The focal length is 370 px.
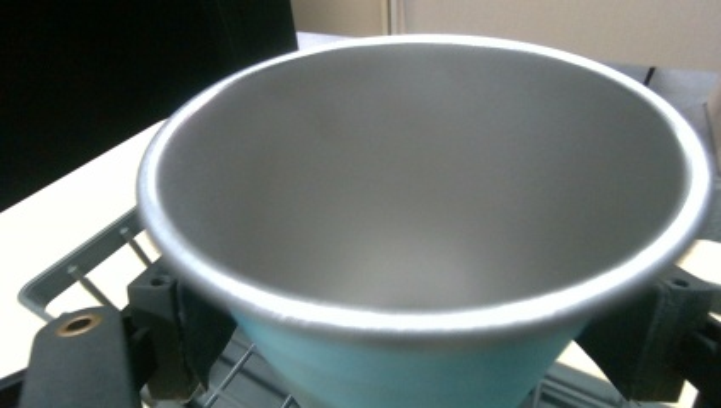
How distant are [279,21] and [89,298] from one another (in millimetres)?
1148

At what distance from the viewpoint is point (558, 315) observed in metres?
0.036

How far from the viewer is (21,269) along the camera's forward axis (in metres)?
0.271

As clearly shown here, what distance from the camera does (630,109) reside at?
0.064 m

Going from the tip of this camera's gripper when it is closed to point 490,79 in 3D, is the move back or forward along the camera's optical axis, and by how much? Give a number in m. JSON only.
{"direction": "back", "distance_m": 0.022}

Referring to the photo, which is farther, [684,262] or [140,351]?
[684,262]

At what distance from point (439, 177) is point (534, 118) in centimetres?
3.0

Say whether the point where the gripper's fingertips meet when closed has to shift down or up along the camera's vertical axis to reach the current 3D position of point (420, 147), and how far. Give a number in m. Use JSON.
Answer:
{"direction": "up", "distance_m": 0.023}

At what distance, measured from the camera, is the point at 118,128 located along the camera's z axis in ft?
2.945

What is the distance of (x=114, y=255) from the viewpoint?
0.274m

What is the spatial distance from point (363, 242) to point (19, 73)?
0.945m

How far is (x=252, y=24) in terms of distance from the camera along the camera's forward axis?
3.653 ft

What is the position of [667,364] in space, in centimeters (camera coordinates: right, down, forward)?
(5.6, 3.0, 6.7)

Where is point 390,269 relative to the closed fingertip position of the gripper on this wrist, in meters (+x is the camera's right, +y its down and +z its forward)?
(0.001, 0.015, 0.010)

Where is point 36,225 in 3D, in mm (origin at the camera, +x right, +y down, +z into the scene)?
(-272, 18, 309)

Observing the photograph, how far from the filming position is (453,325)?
0.036m

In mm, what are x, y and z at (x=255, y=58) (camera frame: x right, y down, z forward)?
(-324, -453, 1150)

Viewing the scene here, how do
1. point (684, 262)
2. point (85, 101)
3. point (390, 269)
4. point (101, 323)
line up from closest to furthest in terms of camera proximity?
point (101, 323) → point (390, 269) → point (684, 262) → point (85, 101)

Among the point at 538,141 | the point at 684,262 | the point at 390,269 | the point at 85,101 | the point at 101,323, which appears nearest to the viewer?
the point at 101,323

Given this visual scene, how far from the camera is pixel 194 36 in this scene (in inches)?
38.78

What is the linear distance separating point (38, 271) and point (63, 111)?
71.5 cm

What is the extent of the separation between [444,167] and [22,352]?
27.3cm

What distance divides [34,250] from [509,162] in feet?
1.155

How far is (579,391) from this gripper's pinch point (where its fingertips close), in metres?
0.105

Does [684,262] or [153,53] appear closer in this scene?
[684,262]

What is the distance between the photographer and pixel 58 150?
0.812 meters

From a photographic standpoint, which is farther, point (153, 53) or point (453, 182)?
point (153, 53)
